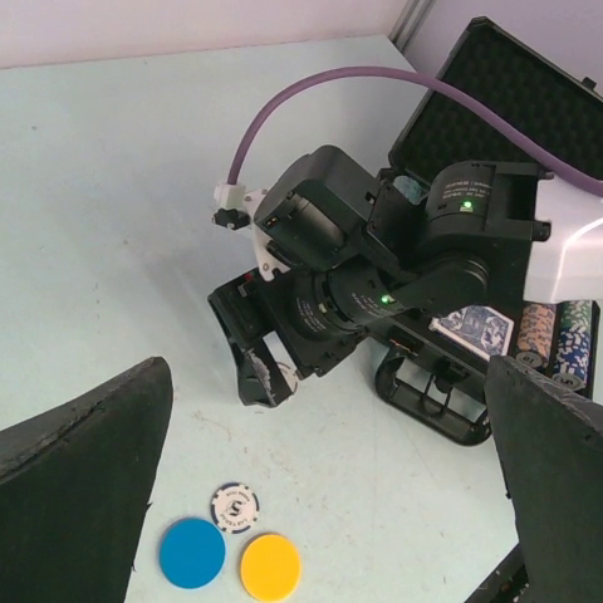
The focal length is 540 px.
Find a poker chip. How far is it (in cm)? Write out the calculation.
Location: (235, 505)
Endpoints: (234, 483), (234, 533)
Size in pixels = 533 − 483 = 50 px
True size ≈ 3.9 cm
Depth = focal length × true size ÷ size in pixels = 540 × 3.9 ÷ 50 = 42.1 cm
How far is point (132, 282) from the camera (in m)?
0.513
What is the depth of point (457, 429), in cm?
55.2
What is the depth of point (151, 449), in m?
0.131
